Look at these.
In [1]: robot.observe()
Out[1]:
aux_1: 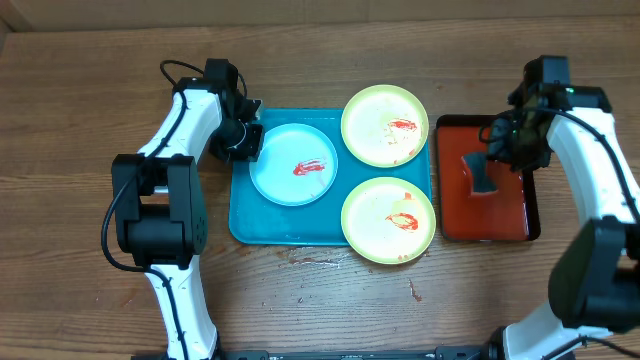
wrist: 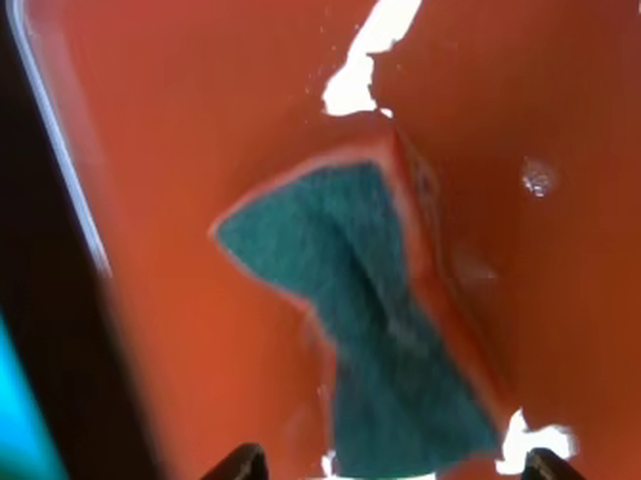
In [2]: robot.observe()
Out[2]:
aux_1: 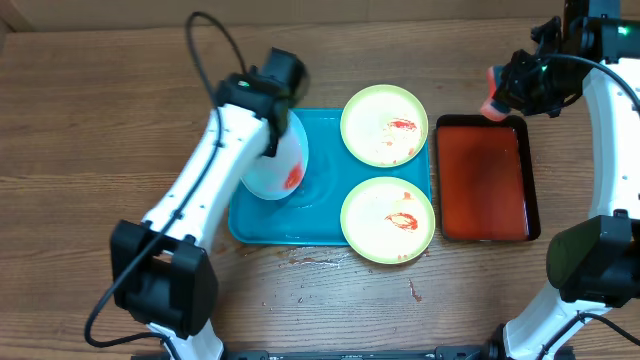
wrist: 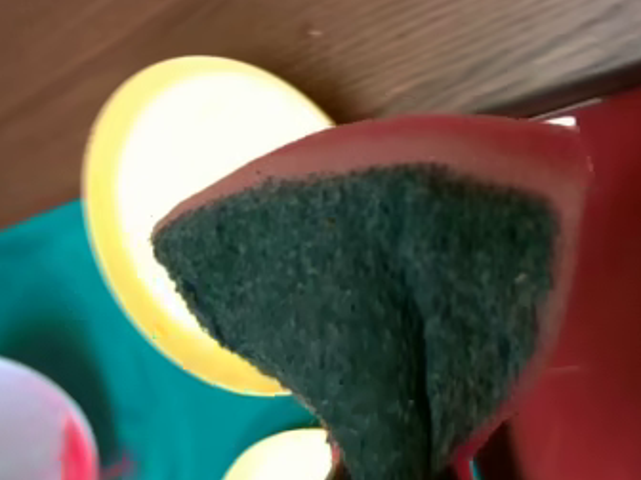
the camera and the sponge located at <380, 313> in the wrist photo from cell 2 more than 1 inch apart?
Yes.
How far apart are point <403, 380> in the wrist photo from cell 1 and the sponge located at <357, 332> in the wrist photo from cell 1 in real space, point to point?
~0.7 inches.
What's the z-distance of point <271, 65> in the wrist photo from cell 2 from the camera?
~13.2 inches.
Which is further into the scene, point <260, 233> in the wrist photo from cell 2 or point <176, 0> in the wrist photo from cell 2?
Point <176, 0> in the wrist photo from cell 2.
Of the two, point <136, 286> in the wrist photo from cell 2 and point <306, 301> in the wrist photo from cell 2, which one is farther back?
Point <136, 286> in the wrist photo from cell 2.
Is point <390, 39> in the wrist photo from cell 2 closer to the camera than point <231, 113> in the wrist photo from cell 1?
No.
